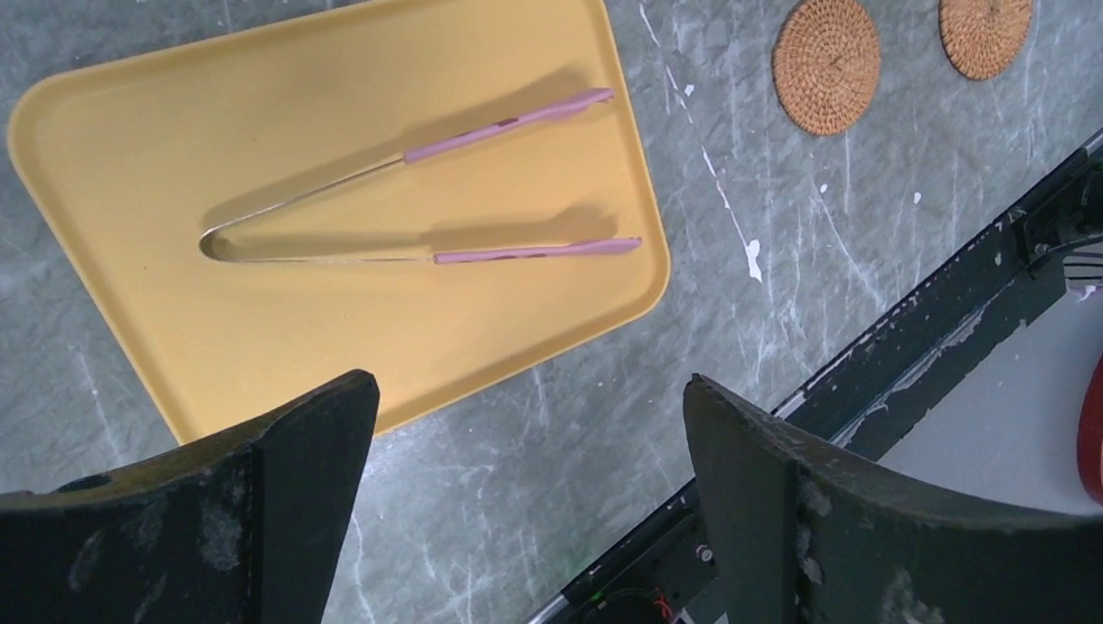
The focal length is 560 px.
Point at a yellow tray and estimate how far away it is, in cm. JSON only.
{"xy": [155, 156], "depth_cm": 27.5}
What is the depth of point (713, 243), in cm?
40.6
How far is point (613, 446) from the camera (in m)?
0.407
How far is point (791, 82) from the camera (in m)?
0.400
